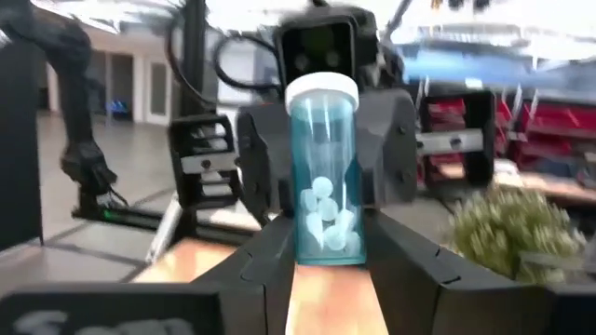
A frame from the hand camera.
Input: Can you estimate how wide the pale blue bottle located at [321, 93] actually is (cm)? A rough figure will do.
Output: 2 centimetres
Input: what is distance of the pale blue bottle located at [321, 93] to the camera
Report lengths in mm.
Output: 107 millimetres
